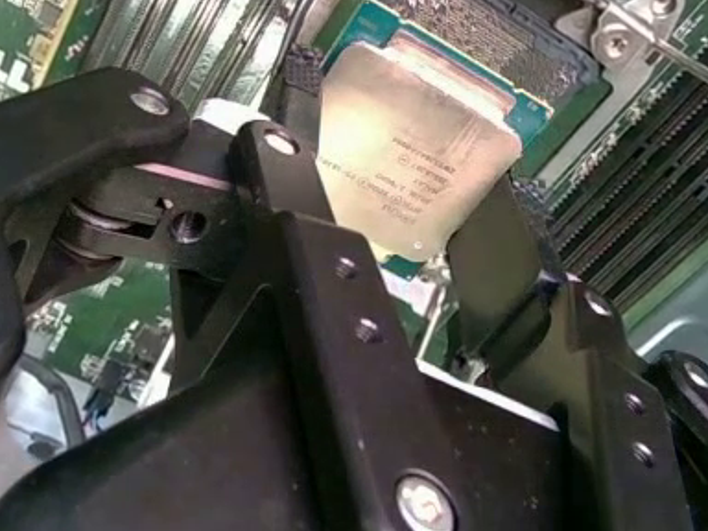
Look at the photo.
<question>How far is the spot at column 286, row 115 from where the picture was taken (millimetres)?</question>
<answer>124 mm or so.</answer>
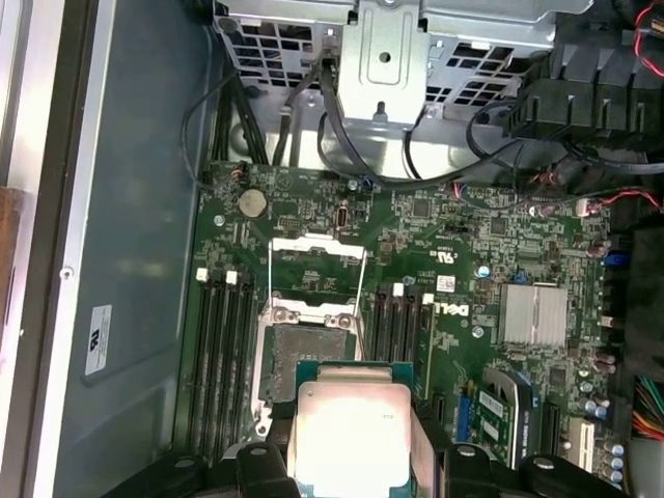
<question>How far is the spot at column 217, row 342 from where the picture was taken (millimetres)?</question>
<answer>293 mm or so.</answer>
